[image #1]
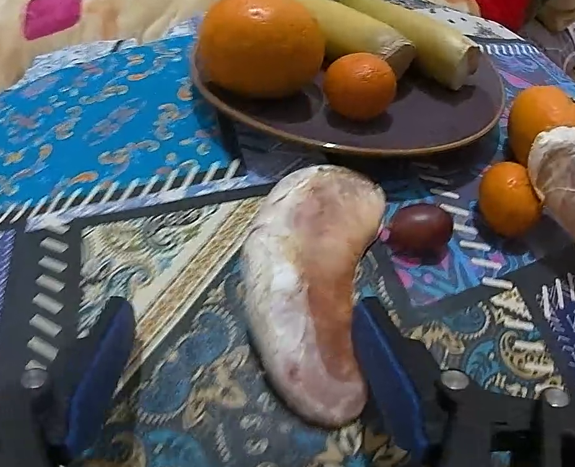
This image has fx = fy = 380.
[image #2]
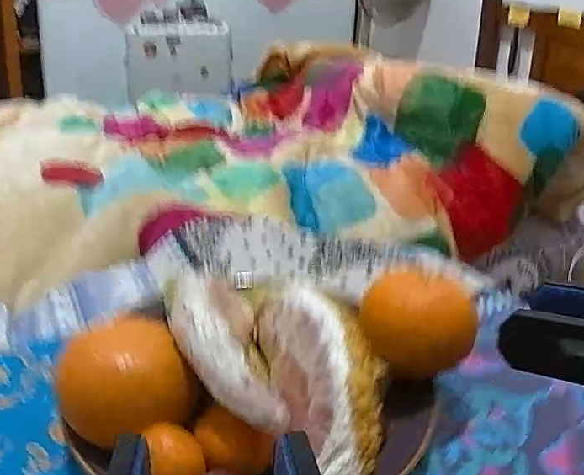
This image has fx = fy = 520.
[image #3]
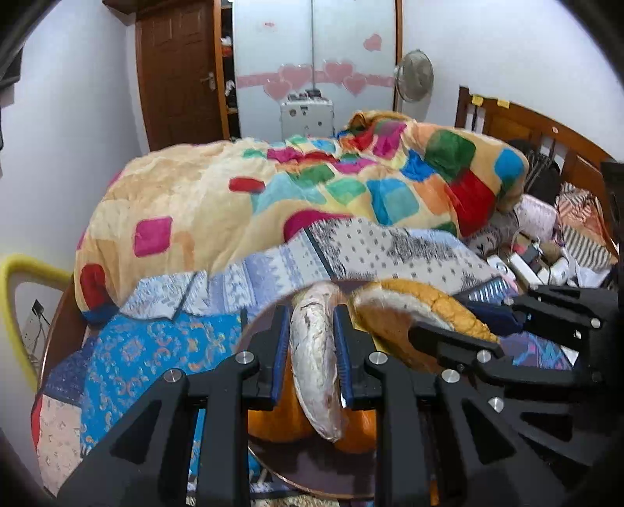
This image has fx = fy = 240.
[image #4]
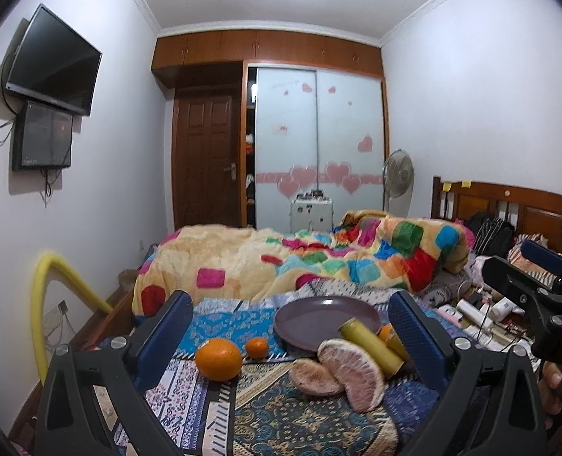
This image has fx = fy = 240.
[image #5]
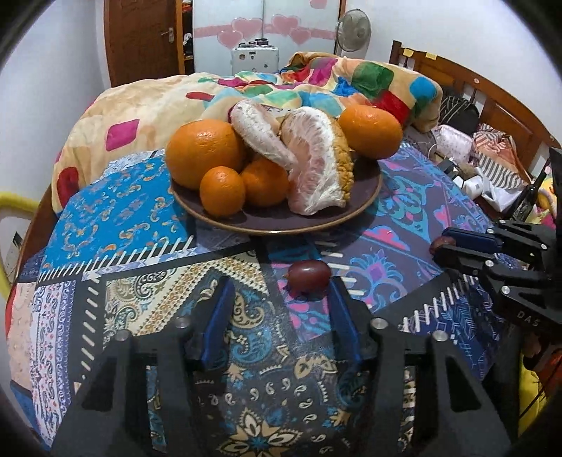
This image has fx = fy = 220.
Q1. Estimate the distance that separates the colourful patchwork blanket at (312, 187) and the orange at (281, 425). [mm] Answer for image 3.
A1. 482

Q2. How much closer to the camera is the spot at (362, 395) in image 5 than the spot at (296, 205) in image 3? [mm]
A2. 314

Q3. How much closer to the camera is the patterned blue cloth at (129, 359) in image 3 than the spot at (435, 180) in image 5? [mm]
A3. 46

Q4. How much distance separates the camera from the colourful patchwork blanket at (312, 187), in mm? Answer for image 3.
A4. 524

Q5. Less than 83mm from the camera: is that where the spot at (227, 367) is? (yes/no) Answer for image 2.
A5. no

